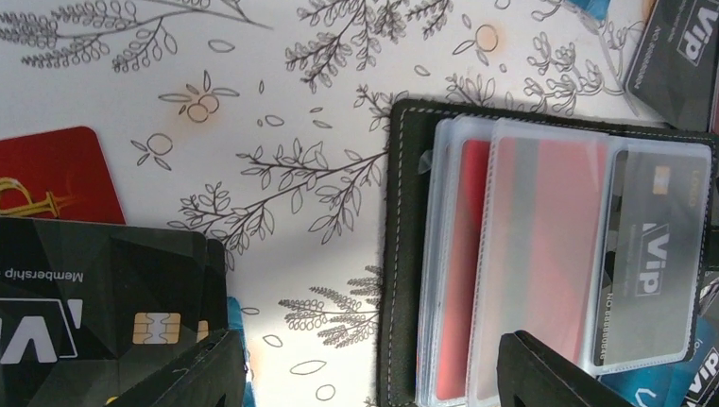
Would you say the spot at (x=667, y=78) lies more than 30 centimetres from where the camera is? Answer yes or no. no
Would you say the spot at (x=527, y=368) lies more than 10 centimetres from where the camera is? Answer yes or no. no
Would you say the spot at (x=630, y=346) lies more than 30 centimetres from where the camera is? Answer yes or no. no
